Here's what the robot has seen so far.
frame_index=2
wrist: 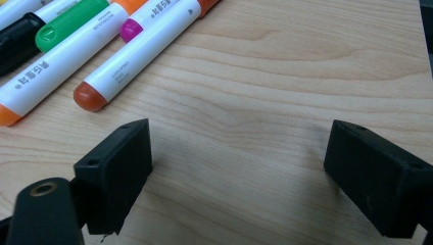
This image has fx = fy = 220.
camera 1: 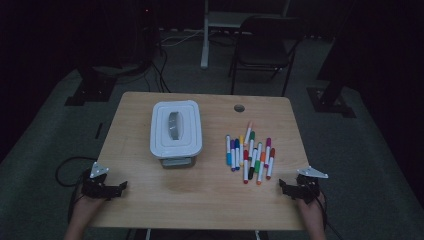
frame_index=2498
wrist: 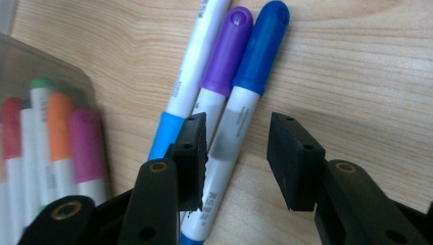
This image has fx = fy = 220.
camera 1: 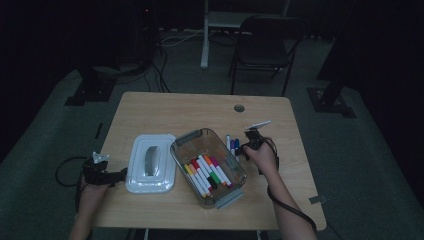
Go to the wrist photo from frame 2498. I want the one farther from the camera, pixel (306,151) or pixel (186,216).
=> pixel (186,216)
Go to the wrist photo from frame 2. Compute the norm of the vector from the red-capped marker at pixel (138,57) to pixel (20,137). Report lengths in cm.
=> 7.1 cm
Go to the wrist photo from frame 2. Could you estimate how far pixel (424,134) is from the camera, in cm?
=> 10.9 cm
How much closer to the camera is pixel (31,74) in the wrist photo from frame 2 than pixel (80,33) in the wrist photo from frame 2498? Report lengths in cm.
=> 6.5 cm
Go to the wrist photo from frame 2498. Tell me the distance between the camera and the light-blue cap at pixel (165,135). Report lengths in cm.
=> 12.1 cm
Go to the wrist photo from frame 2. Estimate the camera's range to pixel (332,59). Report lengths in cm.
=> 13.1 cm
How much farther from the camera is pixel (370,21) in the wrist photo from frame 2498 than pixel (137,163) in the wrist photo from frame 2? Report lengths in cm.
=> 2.8 cm
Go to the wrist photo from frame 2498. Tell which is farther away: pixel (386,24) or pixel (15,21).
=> pixel (15,21)
